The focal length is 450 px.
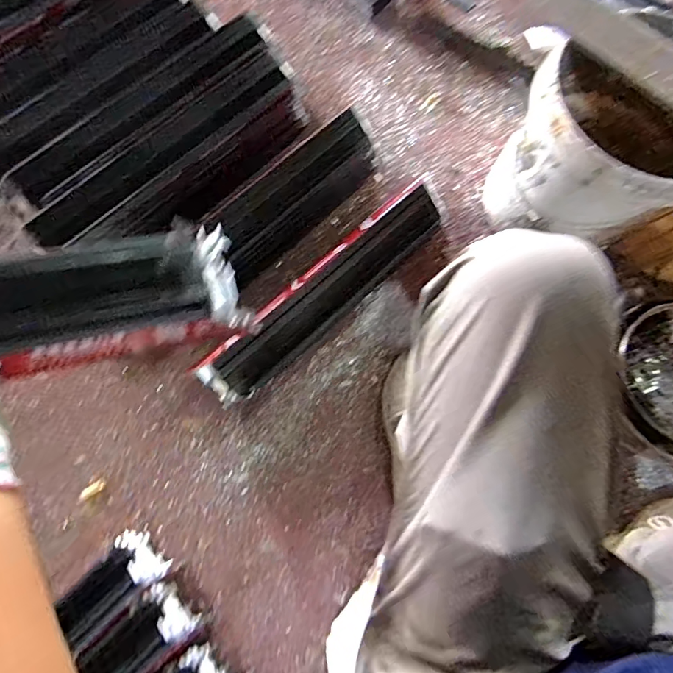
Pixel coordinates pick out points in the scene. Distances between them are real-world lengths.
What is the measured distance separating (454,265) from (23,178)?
70.1 centimetres

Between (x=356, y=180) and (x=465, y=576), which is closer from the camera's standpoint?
(x=465, y=576)

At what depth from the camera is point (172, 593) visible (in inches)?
28.74

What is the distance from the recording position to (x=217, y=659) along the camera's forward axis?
2.362 ft

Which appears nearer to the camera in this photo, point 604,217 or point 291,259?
point 604,217

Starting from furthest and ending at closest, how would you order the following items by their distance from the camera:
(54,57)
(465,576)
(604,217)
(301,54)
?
(301,54) > (54,57) > (604,217) > (465,576)

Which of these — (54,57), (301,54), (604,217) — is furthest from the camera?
(301,54)

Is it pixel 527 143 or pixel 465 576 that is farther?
pixel 527 143

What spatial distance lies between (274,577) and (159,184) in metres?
0.67

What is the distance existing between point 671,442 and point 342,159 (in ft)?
2.38

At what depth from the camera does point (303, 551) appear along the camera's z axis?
2.517ft

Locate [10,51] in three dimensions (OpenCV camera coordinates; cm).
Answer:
(-59.8, -52.4, 76.4)

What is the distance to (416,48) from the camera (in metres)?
1.03

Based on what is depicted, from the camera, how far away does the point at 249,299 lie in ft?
2.81

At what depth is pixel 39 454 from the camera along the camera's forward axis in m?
0.78

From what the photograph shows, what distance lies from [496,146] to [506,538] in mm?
876

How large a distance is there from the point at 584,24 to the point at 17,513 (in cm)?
85.5

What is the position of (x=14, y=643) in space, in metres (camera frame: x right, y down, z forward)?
(-0.195, 0.183, 0.285)

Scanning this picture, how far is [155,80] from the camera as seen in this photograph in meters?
0.78

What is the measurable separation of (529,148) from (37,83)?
2.882 feet

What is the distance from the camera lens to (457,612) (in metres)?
0.32

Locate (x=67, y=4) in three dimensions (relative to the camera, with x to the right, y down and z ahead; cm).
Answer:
(-51.4, -63.4, 79.1)

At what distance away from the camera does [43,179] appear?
69.8 cm
